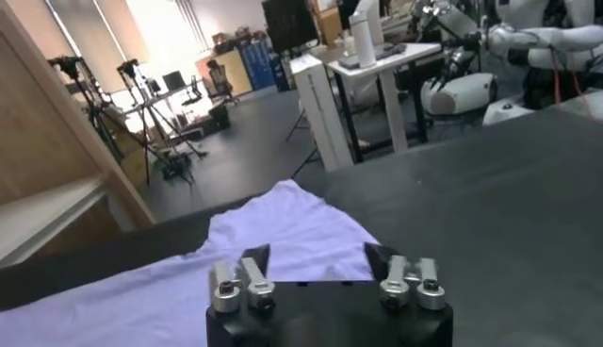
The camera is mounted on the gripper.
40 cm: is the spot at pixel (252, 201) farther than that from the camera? Yes
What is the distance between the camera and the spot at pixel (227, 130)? Roughly 483.4 cm
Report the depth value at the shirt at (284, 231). Roughly 41.1 cm
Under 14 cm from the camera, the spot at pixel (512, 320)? No
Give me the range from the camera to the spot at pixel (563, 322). Roughly 21.0 cm
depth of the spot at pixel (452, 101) Roughly 239.7 cm
